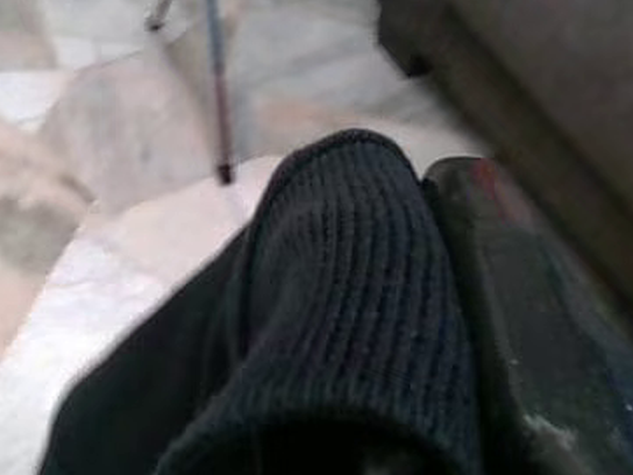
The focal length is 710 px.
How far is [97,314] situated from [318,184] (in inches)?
34.86

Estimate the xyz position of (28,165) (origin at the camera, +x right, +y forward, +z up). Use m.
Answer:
(-0.429, 1.037, 0.108)

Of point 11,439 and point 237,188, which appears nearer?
point 11,439

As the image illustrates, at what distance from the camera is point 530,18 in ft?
3.214

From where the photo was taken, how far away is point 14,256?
0.937m

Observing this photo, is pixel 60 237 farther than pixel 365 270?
Yes

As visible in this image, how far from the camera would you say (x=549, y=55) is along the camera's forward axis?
3.191 ft

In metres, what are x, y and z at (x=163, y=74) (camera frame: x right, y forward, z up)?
(-0.267, 1.221, 0.286)

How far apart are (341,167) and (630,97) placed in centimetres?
92.5

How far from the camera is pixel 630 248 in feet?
3.251

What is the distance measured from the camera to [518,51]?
40.44 inches

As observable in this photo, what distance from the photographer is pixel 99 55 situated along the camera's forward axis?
1.218 metres

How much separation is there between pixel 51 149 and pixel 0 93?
150mm

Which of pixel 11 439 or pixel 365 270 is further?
pixel 11 439

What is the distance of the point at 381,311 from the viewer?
61 mm

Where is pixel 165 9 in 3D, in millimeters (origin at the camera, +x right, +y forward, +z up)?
(-266, 1225, 402)

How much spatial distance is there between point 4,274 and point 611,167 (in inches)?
32.27

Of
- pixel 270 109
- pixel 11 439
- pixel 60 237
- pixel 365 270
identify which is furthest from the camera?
pixel 270 109

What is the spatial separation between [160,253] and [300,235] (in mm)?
944

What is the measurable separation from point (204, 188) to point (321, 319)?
1.038m

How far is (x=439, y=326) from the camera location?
6.1cm

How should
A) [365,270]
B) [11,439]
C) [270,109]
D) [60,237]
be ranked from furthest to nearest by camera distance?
1. [270,109]
2. [60,237]
3. [11,439]
4. [365,270]

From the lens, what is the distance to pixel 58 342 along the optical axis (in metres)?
0.876
